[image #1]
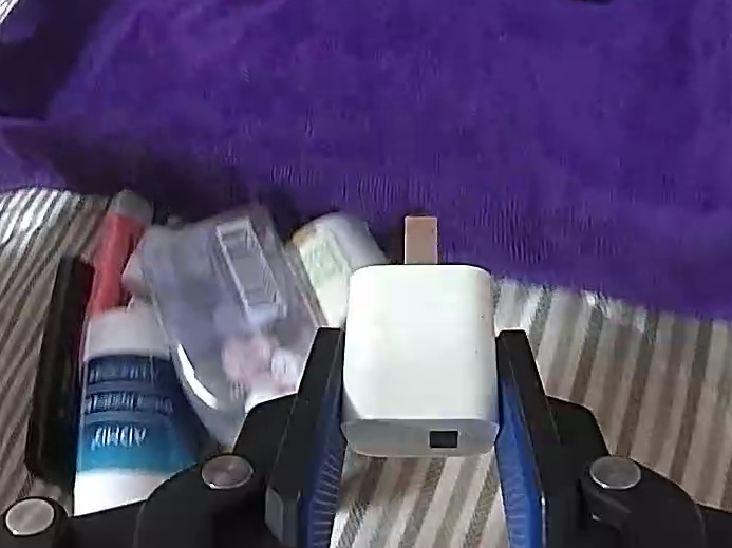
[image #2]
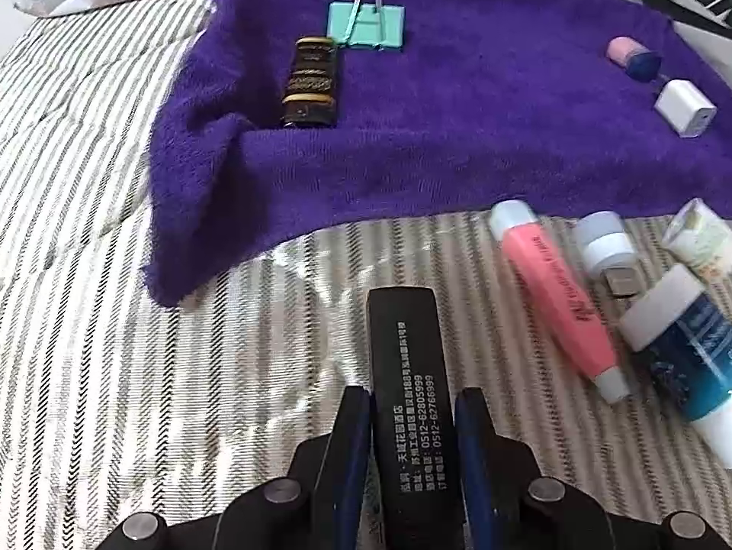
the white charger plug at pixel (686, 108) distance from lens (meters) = 0.243
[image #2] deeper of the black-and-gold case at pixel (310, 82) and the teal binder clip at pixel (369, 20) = teal binder clip
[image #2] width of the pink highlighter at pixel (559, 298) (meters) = 0.019
